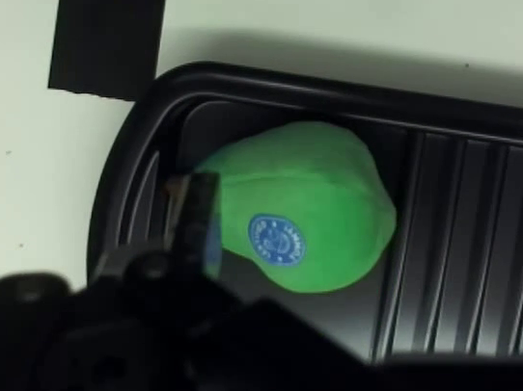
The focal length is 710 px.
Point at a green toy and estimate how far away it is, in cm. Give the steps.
Position in the image: (316, 195)
Edge pixels: (275, 128), (331, 291)
Size in pixels = √((331 − 275)² + (291 − 128)²) = 172 px
Actual size ≈ 6.7 cm
Distance from the camera = focal length × actual size ÷ size in pixels = 710 × 6.7 ÷ 172 = 27.7 cm
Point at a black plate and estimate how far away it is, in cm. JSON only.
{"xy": [472, 307], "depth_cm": 30.2}
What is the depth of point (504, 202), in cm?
29.9
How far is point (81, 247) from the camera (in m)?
0.329
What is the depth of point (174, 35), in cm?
32.0
